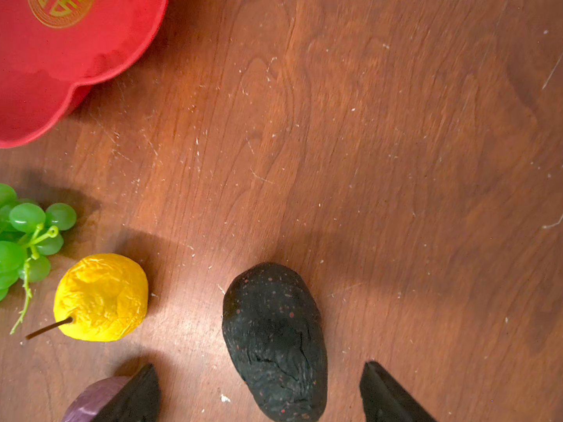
### Listing the avocado and the lemon by position from left to right, someone accidentally reversed the order. Which ended up first, the lemon or the avocado? Format: JSON
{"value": "the avocado"}

### Using column numbers that increase to the right, is the column of the purple fruit near <87, 404> the bigger number compared with the avocado? Format: JSON
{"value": "no"}

### Sliding the camera sideways to centre the lemon, which way should it move, left or right? Format: JSON
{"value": "left"}

### If the photo were read like a map with north at the top, which of the purple fruit near <87, 404> or the lemon would be further north? Format: JSON
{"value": "the lemon"}

### If the purple fruit near <87, 404> swapped spots with whatever lies at the centre of the frame, would the purple fruit near <87, 404> head left or right? Format: JSON
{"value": "right"}

